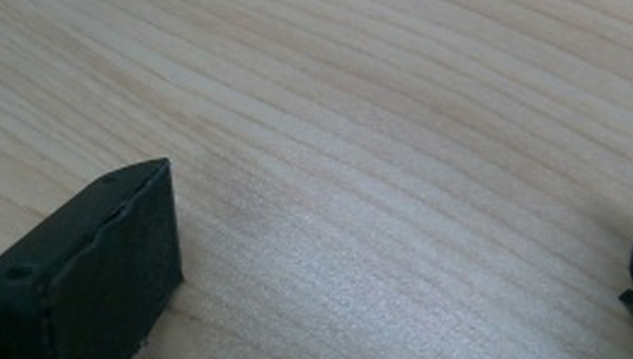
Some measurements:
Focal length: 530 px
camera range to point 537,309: 0.09m
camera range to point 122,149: 0.12m
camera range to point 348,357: 0.09m
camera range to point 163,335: 0.10m
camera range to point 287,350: 0.09m
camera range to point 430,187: 0.11m
